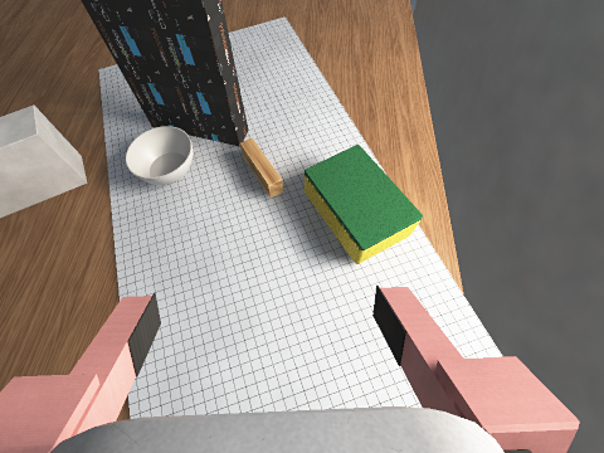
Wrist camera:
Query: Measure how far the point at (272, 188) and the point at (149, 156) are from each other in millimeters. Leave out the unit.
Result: 173
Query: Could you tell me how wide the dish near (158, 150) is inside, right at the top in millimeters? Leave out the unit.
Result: 77
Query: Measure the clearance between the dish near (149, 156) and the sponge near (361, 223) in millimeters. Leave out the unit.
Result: 136
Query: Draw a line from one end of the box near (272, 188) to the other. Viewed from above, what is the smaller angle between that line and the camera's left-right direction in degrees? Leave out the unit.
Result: 59
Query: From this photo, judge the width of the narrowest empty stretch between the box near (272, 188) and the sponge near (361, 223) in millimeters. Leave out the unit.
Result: 24
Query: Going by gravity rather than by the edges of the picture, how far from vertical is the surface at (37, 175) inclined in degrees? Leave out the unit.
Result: 0
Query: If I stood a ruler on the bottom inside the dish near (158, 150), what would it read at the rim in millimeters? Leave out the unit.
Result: 32
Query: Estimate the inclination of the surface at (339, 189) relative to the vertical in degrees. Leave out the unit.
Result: 90
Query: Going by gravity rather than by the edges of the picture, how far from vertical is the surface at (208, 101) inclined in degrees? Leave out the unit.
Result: 0
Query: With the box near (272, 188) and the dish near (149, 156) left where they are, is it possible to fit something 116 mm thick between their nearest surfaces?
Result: no
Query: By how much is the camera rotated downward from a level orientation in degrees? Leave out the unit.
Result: 62
